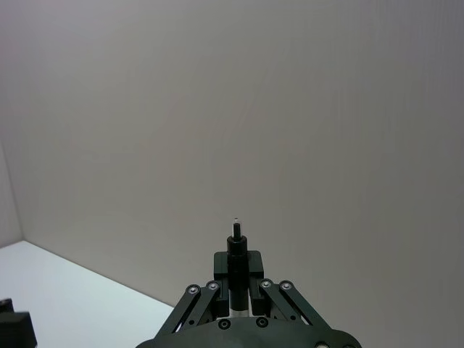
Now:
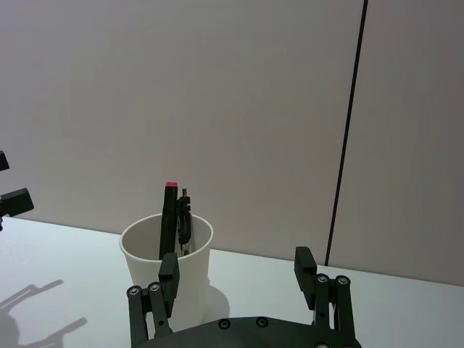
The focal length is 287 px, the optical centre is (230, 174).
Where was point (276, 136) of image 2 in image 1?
[419, 242]
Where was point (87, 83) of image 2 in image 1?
[185, 162]
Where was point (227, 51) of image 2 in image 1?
[346, 129]
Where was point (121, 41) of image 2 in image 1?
[220, 120]
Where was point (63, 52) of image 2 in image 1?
[166, 132]
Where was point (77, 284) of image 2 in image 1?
out of view
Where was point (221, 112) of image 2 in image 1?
[336, 203]
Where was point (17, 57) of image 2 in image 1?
[128, 137]
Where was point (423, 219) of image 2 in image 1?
out of view
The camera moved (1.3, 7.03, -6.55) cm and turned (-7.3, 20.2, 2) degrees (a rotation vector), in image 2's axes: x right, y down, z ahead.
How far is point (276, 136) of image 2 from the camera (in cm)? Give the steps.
Match in image 1: (419, 242)
Lens distortion: small
Corrected for the turn = (419, 242) rotated by (7.3, -20.2, -2) degrees = (296, 193)
Disparity in y = 193 - 136 = 57 px
Pixels from centre = 193 - 174 = 19 px
Depth = (focal length * move down - pixels from centre * move ahead) / disparity = (287 * 7.03 - 19 * (-6.55)) / 57 = (2017.61 - (-124.45)) / 57 = 2142.06 / 57 = 37.6 cm
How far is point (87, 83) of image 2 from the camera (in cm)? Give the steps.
Match in image 1: (185, 162)
Lens distortion: small
Corrected for the turn = (185, 162) rotated by (7.3, -20.2, -2) degrees = (67, 124)
Disparity in y = 124 - 83 = 41 px
Pixels from centre = 124 - 174 = -50 px
Depth = (focal length * move down - pixels from centre * move ahead) / disparity = (287 * 7.03 - (-50) * (-6.55)) / 41 = (2017.61 - 327.5) / 41 = 1690.11 / 41 = 41.2 cm
